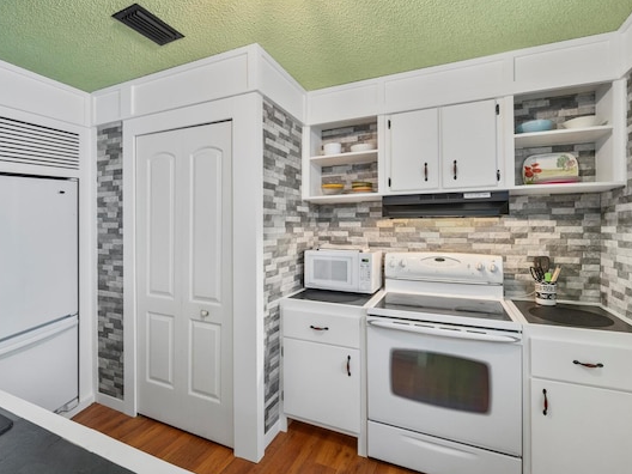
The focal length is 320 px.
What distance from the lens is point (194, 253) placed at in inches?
83.8

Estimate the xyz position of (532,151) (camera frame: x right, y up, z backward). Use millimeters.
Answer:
(1438, 571, -2234)

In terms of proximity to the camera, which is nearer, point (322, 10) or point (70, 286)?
point (322, 10)

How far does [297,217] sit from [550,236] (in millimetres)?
1718

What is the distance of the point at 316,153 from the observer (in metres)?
2.71

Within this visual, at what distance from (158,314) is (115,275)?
20.2 inches

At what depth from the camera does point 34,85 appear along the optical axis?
2.12 m

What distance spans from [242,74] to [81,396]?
2642 millimetres

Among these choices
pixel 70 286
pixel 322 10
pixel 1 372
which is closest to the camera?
pixel 322 10

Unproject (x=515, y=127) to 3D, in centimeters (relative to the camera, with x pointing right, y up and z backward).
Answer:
(134, 74, -225)

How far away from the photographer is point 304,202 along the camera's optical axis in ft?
8.59

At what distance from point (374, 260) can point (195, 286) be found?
1253 millimetres

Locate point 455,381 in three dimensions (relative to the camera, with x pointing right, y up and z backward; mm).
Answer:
(766, -798, -1810)

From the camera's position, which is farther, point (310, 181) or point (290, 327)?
point (310, 181)

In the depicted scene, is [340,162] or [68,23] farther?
[340,162]

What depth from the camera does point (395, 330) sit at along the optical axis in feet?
6.29

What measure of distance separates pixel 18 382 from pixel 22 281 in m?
0.66

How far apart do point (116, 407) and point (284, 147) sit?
2339mm

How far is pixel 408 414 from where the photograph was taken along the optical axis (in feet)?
6.19

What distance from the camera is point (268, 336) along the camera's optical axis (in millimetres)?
2074

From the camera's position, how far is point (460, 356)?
1.80m

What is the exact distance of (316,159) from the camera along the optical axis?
255 cm

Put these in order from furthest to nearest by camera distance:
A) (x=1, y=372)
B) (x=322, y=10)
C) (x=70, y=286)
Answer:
(x=70, y=286) → (x=1, y=372) → (x=322, y=10)
